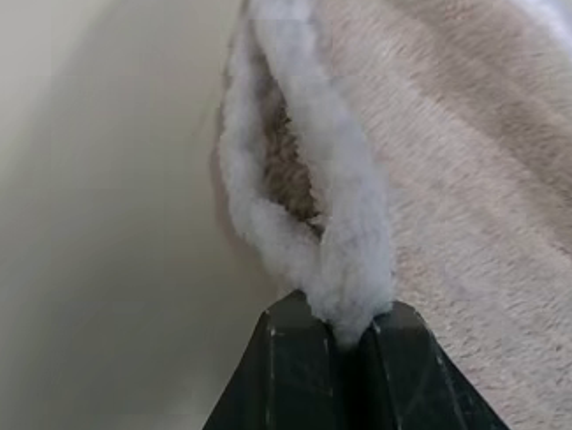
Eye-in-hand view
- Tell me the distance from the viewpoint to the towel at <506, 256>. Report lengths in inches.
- around 5.0 in
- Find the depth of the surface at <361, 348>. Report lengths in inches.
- around 3.0 in
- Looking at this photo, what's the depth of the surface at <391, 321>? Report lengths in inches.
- around 3.1 in
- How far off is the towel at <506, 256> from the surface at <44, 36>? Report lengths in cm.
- around 8.9 cm
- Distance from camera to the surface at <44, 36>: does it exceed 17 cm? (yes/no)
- no
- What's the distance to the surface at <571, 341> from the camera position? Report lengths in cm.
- around 12.6 cm
